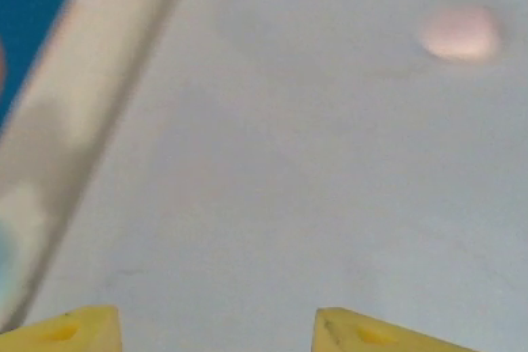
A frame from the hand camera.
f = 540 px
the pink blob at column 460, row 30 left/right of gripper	Right.
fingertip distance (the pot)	No pot in view.
